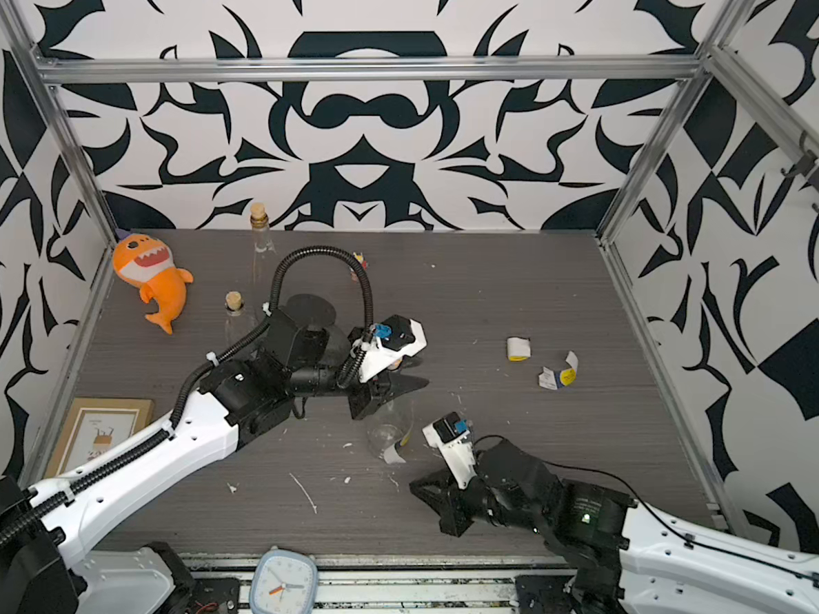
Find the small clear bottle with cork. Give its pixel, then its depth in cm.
(234, 300), 76.5 cm
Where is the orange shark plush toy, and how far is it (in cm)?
(158, 281), 106.1 cm
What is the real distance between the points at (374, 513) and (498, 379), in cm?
35.0
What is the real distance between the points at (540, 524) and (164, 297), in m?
0.789
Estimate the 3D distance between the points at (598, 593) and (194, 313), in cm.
85.4
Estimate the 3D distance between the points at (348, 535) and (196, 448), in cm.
43.4
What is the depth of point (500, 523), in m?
0.654
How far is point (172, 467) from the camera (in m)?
0.473
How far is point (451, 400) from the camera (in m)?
0.975
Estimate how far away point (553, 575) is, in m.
0.776
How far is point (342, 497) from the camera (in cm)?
86.1
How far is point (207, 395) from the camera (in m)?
0.532
